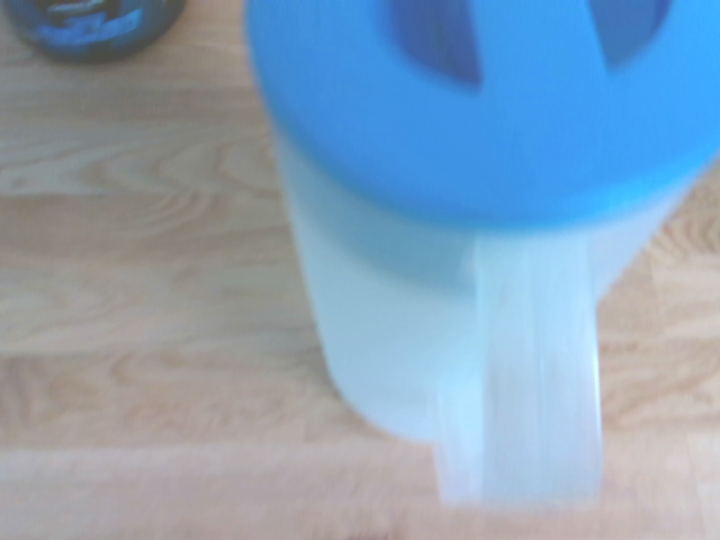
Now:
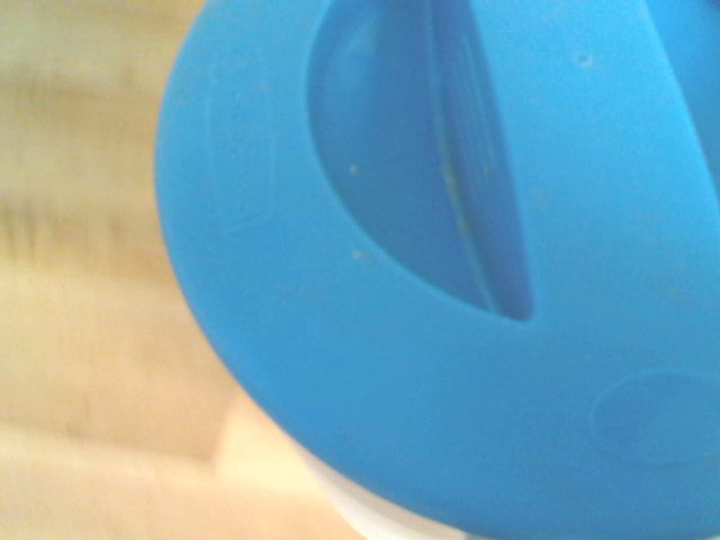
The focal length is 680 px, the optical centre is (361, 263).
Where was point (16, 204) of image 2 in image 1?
[0, 355]
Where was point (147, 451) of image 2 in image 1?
out of view
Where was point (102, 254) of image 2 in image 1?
[110, 396]
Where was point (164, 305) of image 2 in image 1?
[191, 442]
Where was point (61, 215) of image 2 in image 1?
[54, 359]
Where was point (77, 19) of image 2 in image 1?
[30, 130]
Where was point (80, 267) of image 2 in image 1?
[87, 416]
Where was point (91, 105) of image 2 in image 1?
[65, 224]
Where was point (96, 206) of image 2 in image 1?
[91, 340]
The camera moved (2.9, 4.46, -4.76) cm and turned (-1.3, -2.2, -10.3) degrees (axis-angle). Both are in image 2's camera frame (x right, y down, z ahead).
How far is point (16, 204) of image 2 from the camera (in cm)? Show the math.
Same point in image 1: (0, 355)
Lens distortion: small
With the camera's turn undone = (0, 355) rotated by (1.3, 2.2, 10.3) degrees = (24, 276)
Parallax in y = 276 - 204 = 72 px
Pixels from centre = 276 - 263 = 13 px
Depth = (focal length * move down - pixels from centre * move ahead) / parallax = (680 * 4.46 - 13 * (-4.76)) / 72 = (3032.8 - (-61.88)) / 72 = 3094.68 / 72 = 43.0 cm
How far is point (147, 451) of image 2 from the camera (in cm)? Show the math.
Same point in image 1: out of view, so can't triangulate
Depth ~ 37.8 cm
